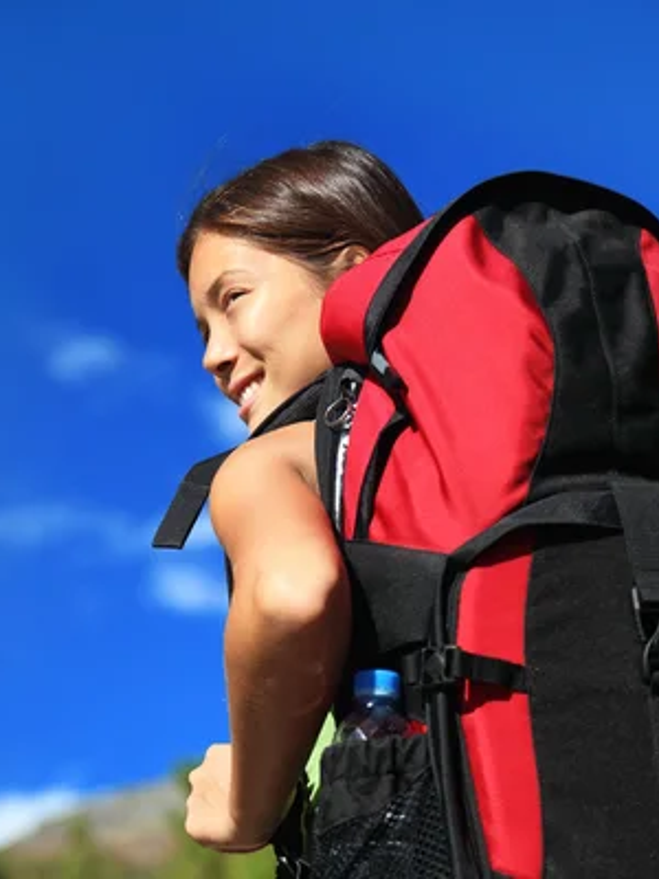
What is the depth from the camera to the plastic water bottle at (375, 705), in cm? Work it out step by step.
Edges: (371, 668), (371, 740)
True size across the view ≈ 10.9 cm
Apparent size = 740 - 668 = 72 px
Focal length ≈ 1460 px
Distance from the camera = focal length × true size / apparent size = 1460 × 10.9 / 72 = 221.0 cm
